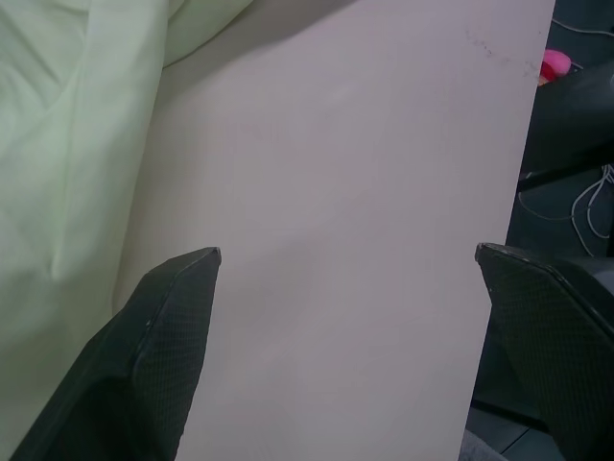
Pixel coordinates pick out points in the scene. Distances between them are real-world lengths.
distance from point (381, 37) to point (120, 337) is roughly 8.6 inches
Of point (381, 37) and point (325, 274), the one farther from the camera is point (381, 37).
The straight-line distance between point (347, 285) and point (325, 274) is 0.5 inches.
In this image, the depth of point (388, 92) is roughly 8.2 inches.
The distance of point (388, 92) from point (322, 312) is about 5.0 inches.
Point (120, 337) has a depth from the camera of 2.4 inches.
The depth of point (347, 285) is 6.9 inches.
